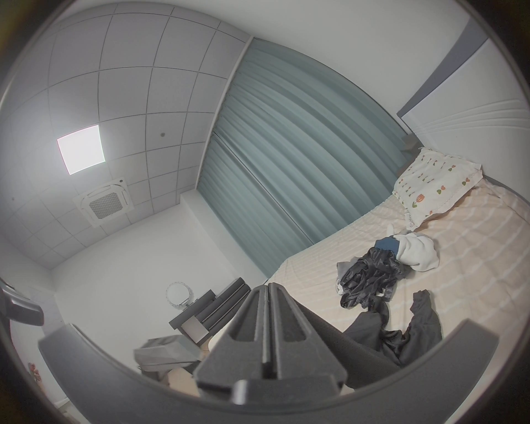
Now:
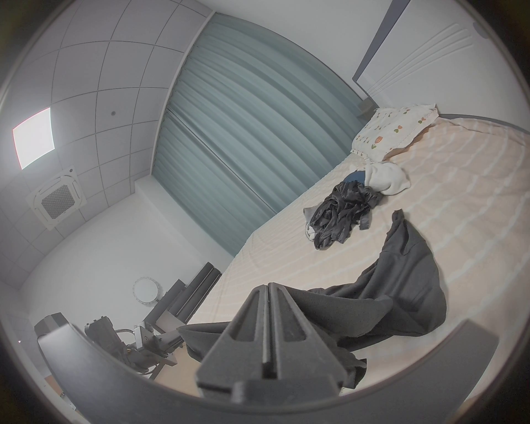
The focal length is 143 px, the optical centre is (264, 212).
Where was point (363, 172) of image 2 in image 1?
[397, 243]
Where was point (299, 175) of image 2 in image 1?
[338, 208]
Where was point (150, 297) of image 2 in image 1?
[180, 300]
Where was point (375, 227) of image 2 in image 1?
[394, 303]
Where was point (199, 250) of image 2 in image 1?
[233, 265]
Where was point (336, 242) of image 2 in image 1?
[359, 305]
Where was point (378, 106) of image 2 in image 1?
[423, 145]
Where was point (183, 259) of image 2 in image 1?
[217, 271]
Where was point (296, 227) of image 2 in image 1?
[328, 272]
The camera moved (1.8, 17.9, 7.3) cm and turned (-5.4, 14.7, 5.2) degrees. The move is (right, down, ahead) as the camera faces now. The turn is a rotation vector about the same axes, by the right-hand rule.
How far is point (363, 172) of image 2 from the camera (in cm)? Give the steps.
Match in image 1: (397, 243)
Lens distortion: too large to triangulate
Depth by eye ≈ 46.0 cm
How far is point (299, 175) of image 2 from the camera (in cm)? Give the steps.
Match in image 1: (338, 208)
Lens distortion: too large to triangulate
Depth by eye ≈ 168.5 cm
